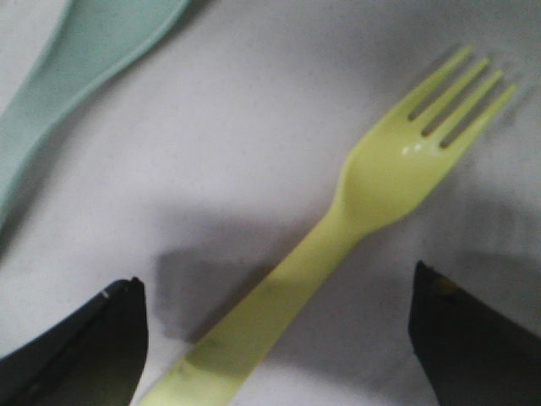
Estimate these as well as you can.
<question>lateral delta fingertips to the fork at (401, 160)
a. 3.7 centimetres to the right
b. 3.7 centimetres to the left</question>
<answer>a</answer>
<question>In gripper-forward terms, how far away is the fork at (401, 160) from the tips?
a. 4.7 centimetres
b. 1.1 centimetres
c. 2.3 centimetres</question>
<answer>c</answer>
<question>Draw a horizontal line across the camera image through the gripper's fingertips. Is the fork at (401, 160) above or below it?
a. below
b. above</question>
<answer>b</answer>
